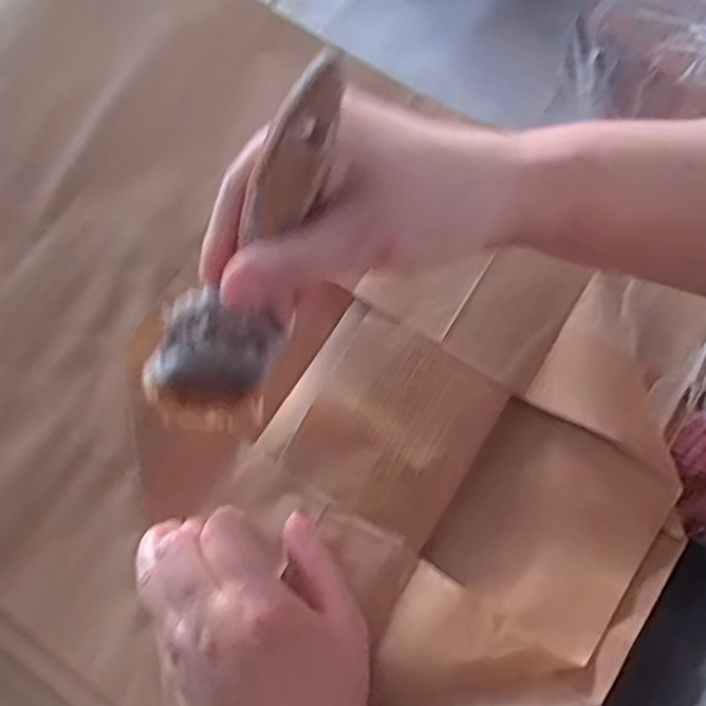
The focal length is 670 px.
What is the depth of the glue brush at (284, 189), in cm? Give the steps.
Edge pixels: (336, 51), (180, 413)
Real span across the line of sight ≈ 15.3 cm
Span in pixels = √((336 - 180)² + (413 - 51)²) = 394 px
Depth = focal length · real span / span in pixels = 670 · 15.3 / 394 = 26.0 cm
